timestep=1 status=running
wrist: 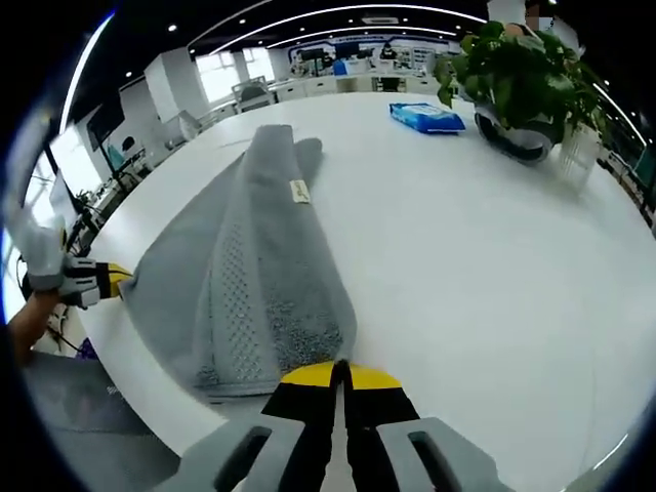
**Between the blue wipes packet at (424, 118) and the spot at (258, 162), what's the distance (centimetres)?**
32.5 centimeters

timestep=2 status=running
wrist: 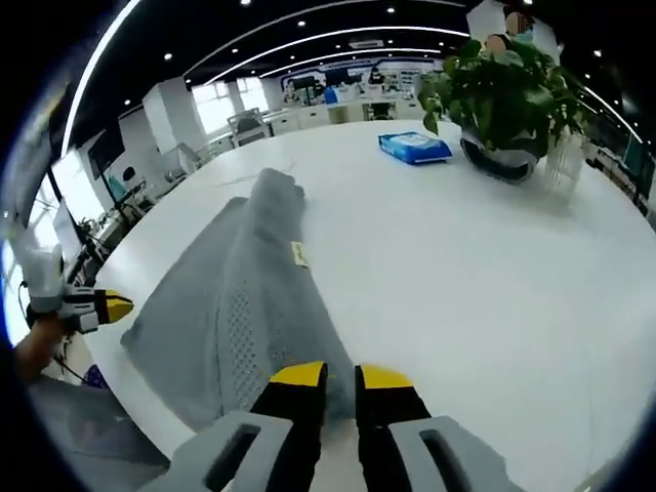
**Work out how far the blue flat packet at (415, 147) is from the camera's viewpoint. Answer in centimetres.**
37.6 centimeters

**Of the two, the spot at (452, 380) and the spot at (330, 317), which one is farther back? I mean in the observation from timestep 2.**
The spot at (330, 317)

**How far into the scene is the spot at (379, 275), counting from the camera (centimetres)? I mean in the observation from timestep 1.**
16.3 centimeters

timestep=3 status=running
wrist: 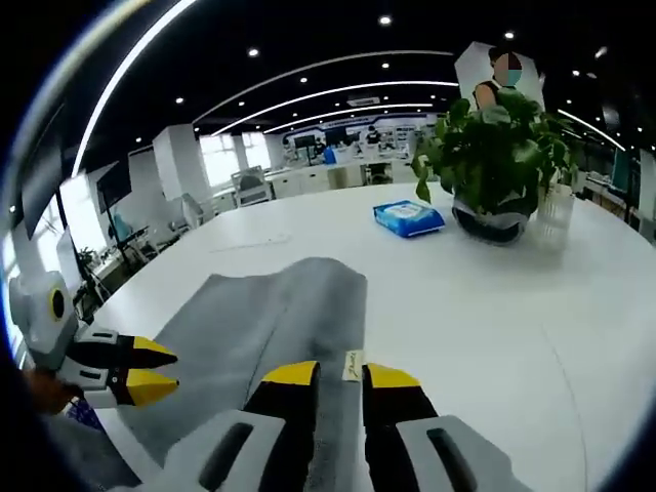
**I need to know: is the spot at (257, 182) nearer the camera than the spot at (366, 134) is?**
Yep

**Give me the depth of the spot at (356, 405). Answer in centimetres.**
16.3 centimeters

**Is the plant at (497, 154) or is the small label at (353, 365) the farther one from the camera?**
The plant

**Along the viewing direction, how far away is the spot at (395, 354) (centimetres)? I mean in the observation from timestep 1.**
12.5 centimeters

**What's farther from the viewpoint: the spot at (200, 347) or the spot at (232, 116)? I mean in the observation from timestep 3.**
The spot at (232, 116)

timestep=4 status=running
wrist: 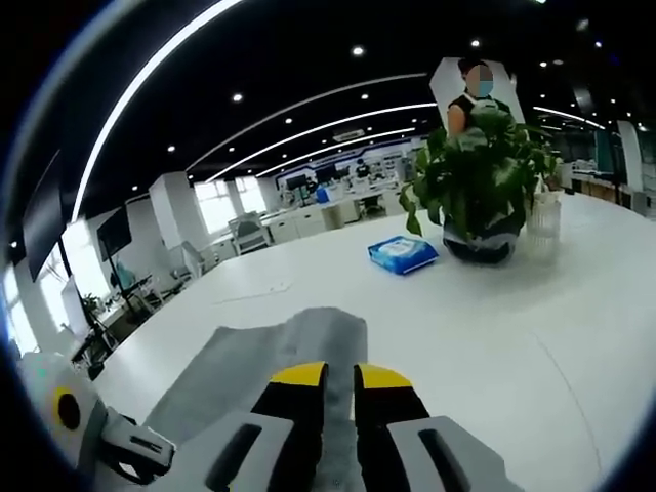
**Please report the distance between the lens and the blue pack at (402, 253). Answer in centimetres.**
47.2 centimeters

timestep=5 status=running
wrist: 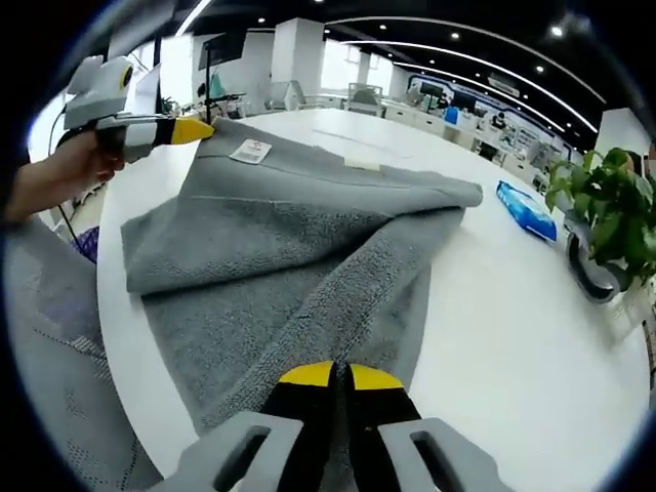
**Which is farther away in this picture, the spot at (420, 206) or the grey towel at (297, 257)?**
The spot at (420, 206)

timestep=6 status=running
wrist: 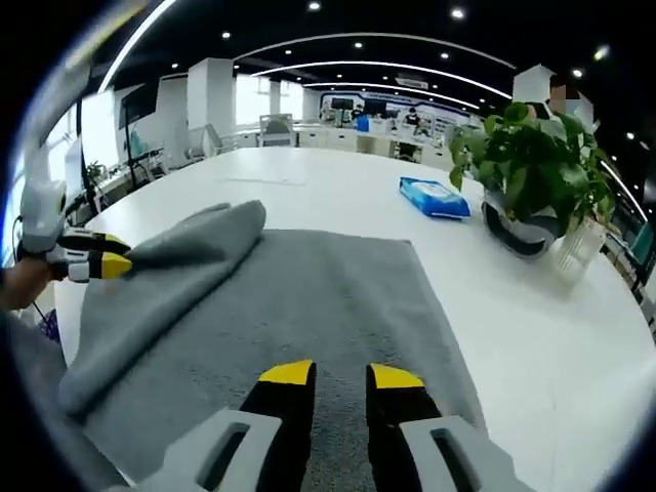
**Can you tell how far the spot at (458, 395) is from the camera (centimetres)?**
12.8 centimeters

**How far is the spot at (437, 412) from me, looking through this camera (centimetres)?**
6.1 centimeters

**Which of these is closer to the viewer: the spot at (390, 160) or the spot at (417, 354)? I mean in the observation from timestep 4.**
The spot at (417, 354)

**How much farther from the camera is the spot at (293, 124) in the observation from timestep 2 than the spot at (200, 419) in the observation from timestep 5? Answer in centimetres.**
219.2 centimeters

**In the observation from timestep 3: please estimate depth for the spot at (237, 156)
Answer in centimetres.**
524.7 centimeters

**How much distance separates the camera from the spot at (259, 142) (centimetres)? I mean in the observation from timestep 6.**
247.5 centimeters

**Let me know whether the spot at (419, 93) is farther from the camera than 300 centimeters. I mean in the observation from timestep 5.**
Yep

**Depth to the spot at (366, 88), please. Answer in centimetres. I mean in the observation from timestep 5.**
205.7 centimeters

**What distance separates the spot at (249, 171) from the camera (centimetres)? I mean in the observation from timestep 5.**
18.4 centimeters

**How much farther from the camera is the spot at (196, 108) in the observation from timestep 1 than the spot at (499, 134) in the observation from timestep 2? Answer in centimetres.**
242.4 centimeters

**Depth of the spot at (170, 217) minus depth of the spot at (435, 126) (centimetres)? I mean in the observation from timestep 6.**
-419.2 centimeters

